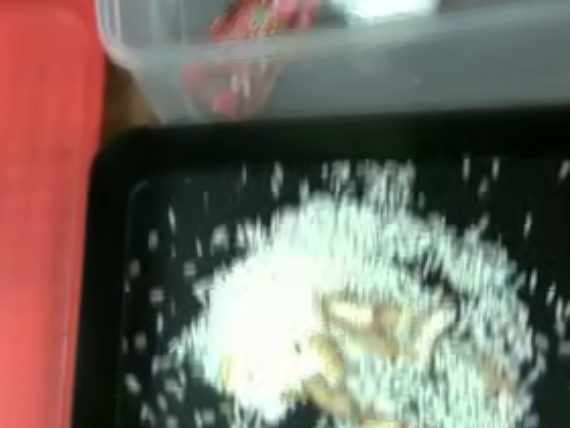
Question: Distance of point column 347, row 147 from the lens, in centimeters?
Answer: 34.5 cm

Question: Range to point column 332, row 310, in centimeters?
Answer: 32.3 cm

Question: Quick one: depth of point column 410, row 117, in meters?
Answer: 0.326 m

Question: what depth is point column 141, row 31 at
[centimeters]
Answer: 32.1 cm

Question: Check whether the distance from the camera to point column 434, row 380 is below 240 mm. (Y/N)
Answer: N

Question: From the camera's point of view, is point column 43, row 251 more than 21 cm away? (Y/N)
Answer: Y

